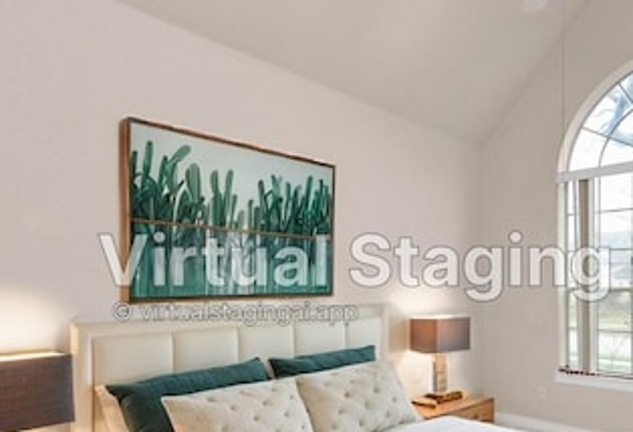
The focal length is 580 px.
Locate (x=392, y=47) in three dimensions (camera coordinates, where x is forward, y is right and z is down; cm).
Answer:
(375, 51, -106)

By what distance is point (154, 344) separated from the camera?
283cm

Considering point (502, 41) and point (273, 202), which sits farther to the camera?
point (502, 41)

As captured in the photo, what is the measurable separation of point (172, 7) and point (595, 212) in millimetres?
3284

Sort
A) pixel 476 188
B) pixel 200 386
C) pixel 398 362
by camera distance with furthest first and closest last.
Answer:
pixel 476 188
pixel 398 362
pixel 200 386

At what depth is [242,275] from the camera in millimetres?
3245

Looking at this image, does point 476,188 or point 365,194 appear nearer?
point 365,194

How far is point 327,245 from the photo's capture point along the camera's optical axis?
3.67 metres

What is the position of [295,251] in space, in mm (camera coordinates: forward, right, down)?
(3481, -97, 217)

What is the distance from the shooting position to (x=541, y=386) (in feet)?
14.3

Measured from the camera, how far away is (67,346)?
2.67 m

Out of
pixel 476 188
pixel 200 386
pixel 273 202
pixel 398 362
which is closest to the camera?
pixel 200 386

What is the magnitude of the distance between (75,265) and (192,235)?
56 cm

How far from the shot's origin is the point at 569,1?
4193mm

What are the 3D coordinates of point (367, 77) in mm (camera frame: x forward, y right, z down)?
(3859, 365, -886)

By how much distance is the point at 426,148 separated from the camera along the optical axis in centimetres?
443

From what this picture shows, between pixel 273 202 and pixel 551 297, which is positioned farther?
pixel 551 297

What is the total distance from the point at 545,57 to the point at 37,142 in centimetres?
363

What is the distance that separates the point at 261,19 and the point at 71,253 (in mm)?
1517

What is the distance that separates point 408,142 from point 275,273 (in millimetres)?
1559

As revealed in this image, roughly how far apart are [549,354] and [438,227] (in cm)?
137

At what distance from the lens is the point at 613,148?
4.20m

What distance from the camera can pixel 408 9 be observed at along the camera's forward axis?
358 centimetres
